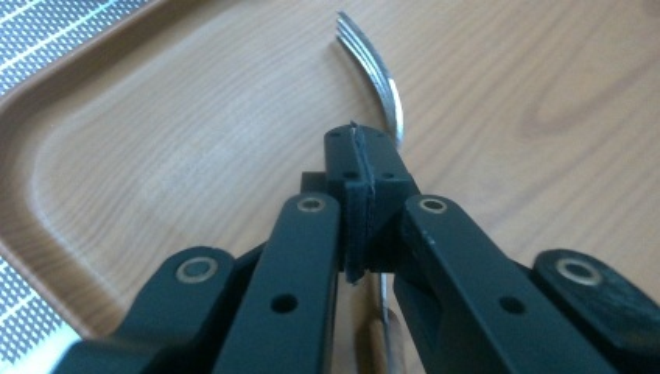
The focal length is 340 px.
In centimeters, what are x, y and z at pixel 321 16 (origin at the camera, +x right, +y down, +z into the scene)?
(-0.3, -6.4, 12.7)

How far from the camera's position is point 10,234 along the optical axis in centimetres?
9.4

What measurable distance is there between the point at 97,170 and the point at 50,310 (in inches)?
1.79

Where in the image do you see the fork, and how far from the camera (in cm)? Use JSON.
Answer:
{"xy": [382, 80], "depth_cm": 12.8}

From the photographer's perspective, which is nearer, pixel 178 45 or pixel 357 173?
pixel 357 173

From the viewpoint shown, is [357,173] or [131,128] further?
[131,128]

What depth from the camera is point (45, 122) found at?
0.103m

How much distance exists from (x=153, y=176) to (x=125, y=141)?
0.048ft

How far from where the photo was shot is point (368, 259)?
0.087 m

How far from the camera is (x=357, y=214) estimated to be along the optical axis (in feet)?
0.270

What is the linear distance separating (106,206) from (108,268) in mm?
20

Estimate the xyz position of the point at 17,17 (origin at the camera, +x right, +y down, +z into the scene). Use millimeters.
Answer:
(-100, -54, 108)

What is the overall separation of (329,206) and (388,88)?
0.231 ft

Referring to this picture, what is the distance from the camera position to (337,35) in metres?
0.127

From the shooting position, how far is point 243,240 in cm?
11.4

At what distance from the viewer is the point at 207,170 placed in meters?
0.114

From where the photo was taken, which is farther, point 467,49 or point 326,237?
point 467,49

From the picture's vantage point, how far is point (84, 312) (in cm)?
9.8
